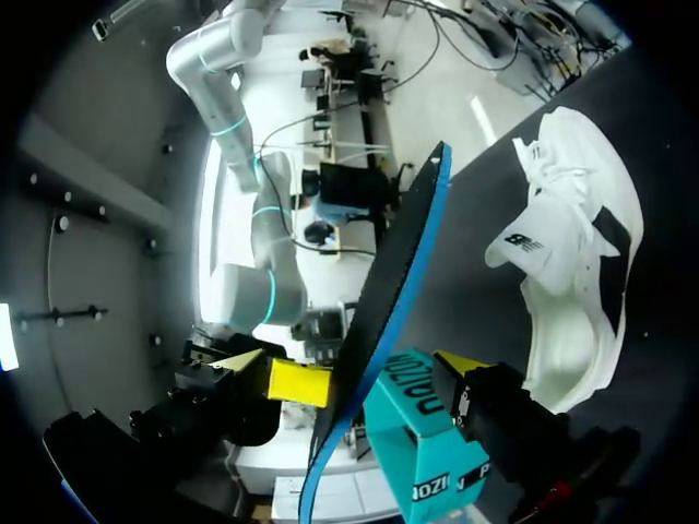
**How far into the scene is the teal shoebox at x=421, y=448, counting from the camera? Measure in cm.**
I'd say 22.8 cm.

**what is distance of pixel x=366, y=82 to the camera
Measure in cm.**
The depth is 240.9 cm.

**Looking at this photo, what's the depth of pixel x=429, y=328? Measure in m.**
The depth is 0.542 m.

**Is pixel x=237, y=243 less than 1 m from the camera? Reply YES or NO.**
NO

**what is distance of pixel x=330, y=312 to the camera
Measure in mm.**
Approximately 2685 mm.

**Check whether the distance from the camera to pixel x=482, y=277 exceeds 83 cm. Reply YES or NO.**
NO

